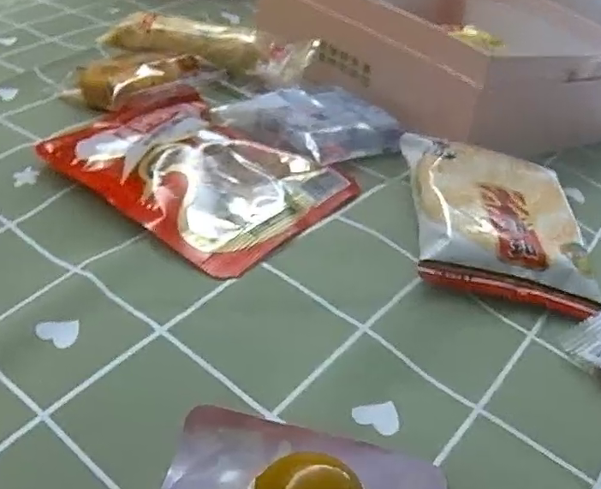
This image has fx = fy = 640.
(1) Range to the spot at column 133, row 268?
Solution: roughly 9.4 inches
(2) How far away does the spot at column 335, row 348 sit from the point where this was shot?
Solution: roughly 8.5 inches
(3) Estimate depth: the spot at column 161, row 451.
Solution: roughly 6.9 inches
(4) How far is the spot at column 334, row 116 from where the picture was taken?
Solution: roughly 13.2 inches
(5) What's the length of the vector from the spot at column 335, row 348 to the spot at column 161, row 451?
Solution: roughly 2.8 inches
